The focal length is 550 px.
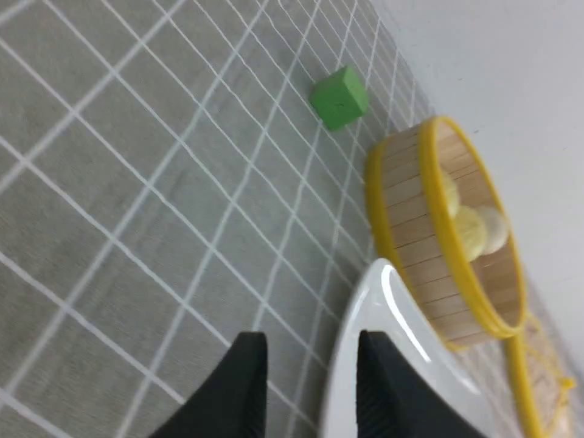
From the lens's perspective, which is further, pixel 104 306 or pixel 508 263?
pixel 508 263

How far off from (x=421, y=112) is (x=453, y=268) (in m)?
0.33

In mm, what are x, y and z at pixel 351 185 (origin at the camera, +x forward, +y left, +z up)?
(427, -46, 26)

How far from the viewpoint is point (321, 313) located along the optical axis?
1.061ft

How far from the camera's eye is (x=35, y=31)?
22.8 cm

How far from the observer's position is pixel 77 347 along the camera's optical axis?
0.615 feet

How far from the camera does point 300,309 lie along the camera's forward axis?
0.31m

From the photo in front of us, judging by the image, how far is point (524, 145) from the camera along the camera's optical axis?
80.9 centimetres

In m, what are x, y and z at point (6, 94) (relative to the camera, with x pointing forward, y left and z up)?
(0.204, 0.105, 0.046)

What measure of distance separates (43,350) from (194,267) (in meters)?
0.08

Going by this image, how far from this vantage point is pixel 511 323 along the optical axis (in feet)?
1.56

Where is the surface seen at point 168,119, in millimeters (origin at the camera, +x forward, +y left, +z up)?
(274, 61, 49)

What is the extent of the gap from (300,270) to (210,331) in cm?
9.2

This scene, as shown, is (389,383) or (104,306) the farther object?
(104,306)

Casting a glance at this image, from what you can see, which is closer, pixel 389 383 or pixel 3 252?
pixel 389 383

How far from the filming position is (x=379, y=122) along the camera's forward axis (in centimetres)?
54.0

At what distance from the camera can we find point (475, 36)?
74.7 cm

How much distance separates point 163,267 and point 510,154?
71.0 centimetres

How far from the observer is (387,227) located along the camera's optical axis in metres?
0.43

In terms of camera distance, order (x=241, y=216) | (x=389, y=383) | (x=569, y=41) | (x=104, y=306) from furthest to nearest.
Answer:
(x=569, y=41) > (x=241, y=216) > (x=104, y=306) > (x=389, y=383)

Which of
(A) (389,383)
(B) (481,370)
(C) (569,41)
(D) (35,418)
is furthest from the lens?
(C) (569,41)

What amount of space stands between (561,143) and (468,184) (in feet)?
0.90
